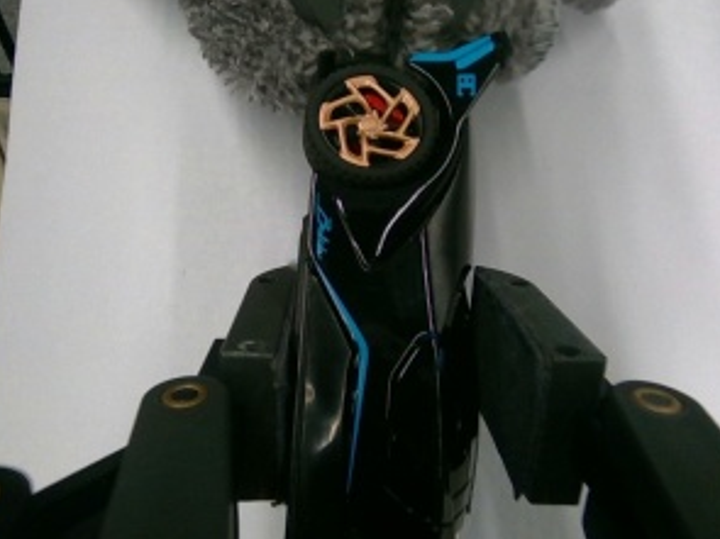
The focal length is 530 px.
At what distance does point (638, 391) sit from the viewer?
0.068 metres

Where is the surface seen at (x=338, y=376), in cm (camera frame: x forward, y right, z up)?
(7.5, -0.3, -1.5)

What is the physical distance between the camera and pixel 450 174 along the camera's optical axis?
74 mm

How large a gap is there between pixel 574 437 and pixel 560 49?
0.145m

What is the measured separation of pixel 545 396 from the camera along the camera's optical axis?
6.9 centimetres

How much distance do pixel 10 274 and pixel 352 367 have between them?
11.7 centimetres

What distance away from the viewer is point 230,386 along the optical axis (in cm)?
7.1

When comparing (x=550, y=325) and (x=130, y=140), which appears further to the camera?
(x=130, y=140)

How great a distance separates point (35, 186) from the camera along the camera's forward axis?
0.149 m

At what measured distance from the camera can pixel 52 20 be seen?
0.544ft

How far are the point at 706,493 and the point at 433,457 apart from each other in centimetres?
3.3

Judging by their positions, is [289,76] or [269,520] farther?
[269,520]

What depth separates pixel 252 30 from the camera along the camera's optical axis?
0.106m

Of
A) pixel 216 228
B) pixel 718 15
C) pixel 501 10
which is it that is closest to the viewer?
pixel 501 10

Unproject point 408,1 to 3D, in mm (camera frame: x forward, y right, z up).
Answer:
(78, 7, 40)

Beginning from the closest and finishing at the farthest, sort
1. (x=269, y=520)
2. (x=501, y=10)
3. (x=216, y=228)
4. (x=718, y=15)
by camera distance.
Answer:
(x=501, y=10), (x=269, y=520), (x=216, y=228), (x=718, y=15)

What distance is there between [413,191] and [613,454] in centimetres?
4.1

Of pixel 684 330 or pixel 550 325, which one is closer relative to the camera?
pixel 550 325

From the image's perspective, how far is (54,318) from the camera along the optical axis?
5.45 inches

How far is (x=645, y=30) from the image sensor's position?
0.591 feet

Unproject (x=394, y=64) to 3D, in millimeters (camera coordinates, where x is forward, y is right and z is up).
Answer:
(74, 5, 29)

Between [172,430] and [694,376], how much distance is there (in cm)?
14.2

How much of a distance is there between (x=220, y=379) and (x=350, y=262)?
0.079 feet
